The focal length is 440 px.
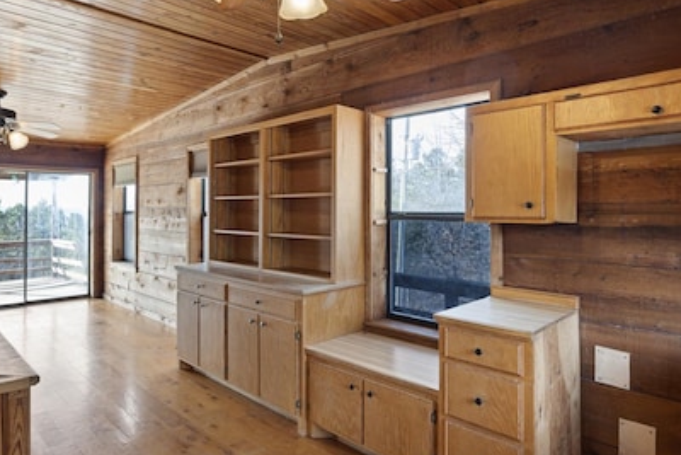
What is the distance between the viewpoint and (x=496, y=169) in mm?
2398

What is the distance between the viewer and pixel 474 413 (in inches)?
85.5

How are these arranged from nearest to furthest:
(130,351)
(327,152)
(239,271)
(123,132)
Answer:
(327,152)
(239,271)
(130,351)
(123,132)

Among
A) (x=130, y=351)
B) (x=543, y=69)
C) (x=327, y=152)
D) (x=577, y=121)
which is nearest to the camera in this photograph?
(x=577, y=121)

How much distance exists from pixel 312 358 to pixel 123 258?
17.0 ft

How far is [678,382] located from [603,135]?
1.22 metres

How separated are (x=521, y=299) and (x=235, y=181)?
2.97 meters

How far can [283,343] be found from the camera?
3135 millimetres

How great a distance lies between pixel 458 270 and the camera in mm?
3059

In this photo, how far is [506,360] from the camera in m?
2.06

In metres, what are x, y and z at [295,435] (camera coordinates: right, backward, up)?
(-0.31, -3.05, -1.40)

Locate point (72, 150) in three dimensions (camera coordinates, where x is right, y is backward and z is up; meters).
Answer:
(-4.38, -7.02, 1.26)

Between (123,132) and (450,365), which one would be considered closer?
(450,365)

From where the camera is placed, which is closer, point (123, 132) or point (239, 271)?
point (239, 271)

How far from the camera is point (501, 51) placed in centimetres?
266

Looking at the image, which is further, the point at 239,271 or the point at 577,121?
the point at 239,271

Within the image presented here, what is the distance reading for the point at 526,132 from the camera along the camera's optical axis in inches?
89.7

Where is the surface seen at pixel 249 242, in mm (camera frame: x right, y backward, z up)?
(-931, -4459, -146)

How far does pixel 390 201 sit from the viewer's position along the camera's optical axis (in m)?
3.45

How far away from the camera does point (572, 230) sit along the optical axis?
7.98ft

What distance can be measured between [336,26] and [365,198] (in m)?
1.28

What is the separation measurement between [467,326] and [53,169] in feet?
23.2

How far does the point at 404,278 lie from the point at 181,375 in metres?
2.26
